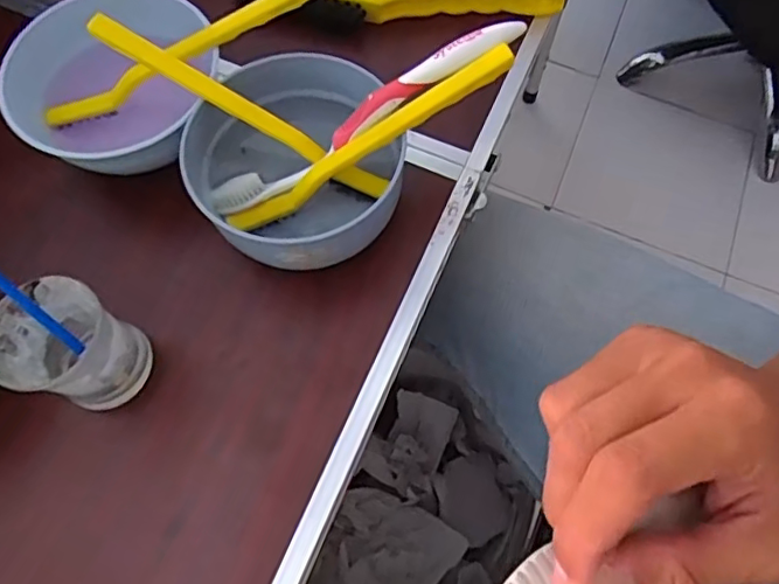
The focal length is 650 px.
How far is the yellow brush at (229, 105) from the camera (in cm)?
33.8
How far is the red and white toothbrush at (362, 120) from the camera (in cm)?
33.1
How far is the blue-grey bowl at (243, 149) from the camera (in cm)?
34.5
